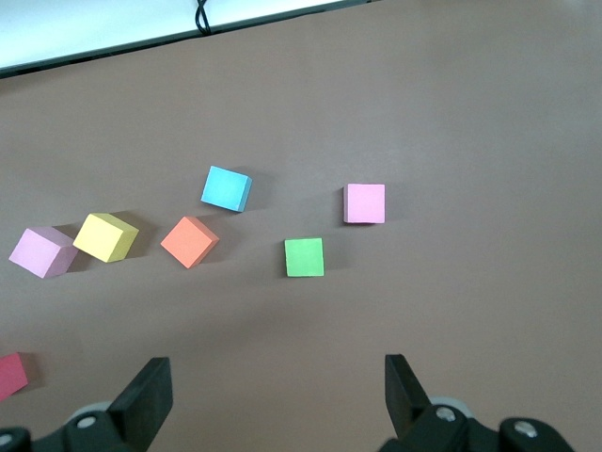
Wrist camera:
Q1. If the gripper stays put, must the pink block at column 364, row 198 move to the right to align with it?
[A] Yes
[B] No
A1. B

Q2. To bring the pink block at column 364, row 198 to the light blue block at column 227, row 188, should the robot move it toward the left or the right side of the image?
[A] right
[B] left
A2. B

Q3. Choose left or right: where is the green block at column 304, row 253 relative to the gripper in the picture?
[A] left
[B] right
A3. B

